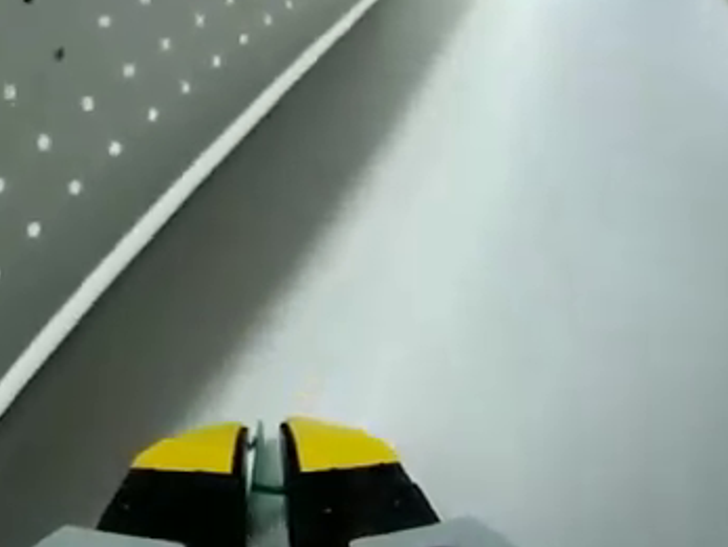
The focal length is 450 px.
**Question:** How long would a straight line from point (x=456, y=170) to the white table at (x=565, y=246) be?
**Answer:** 6.4 cm

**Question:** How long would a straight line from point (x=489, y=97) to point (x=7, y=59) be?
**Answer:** 23.7 cm

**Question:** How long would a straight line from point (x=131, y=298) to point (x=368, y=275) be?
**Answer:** 10.5 cm

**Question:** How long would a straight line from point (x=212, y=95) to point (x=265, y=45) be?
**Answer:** 5.3 cm

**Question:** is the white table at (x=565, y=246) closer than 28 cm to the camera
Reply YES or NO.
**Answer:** YES

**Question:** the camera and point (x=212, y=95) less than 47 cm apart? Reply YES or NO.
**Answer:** YES

